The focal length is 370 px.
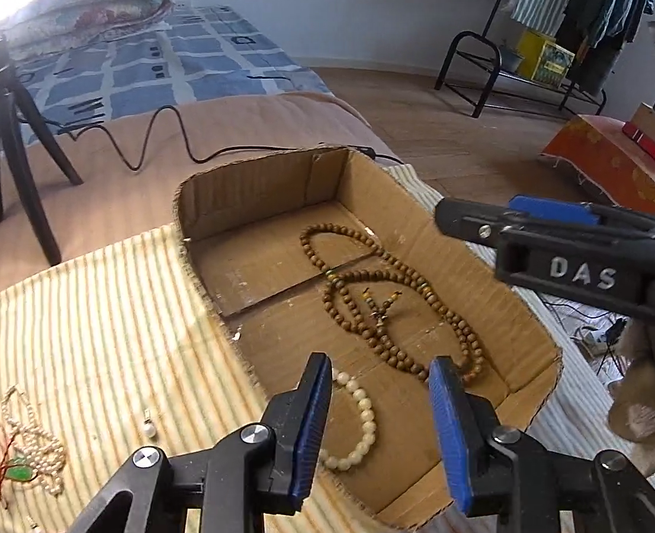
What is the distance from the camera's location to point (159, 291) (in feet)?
0.849

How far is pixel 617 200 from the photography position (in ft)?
3.599

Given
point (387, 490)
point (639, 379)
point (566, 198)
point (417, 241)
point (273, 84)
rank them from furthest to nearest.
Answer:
point (566, 198) → point (273, 84) → point (417, 241) → point (387, 490) → point (639, 379)

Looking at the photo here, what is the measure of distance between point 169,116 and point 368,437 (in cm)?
45.9

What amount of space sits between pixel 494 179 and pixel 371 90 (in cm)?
71.9

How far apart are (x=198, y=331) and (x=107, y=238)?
0.140m

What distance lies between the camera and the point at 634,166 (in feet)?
3.284

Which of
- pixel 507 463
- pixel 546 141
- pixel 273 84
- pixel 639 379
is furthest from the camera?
pixel 546 141

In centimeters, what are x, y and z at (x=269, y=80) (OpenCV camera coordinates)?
(-11.3, -33.4, 60.0)

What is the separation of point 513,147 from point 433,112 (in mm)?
402

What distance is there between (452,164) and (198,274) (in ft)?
3.638

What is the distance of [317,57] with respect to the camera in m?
1.587

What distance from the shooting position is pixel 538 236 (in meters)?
0.100

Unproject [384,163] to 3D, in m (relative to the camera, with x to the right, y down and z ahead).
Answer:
(0.070, -0.131, 0.449)

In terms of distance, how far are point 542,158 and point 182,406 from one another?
1677 mm

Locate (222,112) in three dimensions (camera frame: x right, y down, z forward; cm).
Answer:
(-15.1, -21.1, 46.2)

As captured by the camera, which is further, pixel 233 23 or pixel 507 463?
pixel 233 23

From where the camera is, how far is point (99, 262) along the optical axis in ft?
0.870

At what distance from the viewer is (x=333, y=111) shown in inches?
20.64

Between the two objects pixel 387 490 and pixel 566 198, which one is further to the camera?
pixel 566 198

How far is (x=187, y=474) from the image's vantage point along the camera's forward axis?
70 mm

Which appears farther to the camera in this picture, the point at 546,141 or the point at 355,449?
the point at 546,141

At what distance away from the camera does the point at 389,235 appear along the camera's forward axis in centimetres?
31.5
